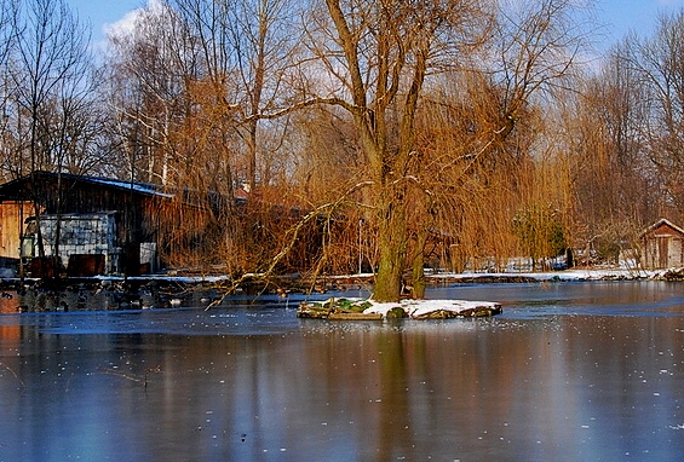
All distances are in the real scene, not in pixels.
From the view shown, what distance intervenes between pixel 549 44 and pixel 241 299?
12.9 meters

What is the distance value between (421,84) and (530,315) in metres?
5.68

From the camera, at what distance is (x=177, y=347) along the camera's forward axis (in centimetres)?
1605

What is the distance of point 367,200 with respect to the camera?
2281 cm

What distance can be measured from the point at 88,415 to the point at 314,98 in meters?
13.4

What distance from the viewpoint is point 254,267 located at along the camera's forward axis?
84.8ft

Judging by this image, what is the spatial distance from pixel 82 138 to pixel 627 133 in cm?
3165

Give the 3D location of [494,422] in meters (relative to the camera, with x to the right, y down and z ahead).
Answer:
(1.34, 1.67, 9.07)

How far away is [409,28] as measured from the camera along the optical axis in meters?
21.4

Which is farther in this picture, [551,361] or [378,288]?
[378,288]

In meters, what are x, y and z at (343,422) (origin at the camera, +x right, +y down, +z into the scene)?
(0.01, 1.69, 9.19)

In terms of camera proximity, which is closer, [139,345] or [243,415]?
[243,415]

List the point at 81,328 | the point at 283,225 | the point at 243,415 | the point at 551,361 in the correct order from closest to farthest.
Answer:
the point at 243,415 → the point at 551,361 → the point at 81,328 → the point at 283,225

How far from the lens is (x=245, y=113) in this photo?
22841 millimetres

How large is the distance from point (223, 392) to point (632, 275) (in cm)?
3613

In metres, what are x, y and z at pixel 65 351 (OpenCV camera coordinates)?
(-4.15, 1.80, 15.62)

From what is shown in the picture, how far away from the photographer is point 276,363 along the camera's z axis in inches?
543

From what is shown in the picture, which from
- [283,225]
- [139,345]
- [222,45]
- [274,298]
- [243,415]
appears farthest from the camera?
[222,45]

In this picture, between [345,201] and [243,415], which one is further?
[345,201]

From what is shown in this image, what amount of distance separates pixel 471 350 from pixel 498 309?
745cm

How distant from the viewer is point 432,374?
1245 cm

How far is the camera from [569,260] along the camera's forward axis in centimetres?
5216

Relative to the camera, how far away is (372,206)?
2231cm
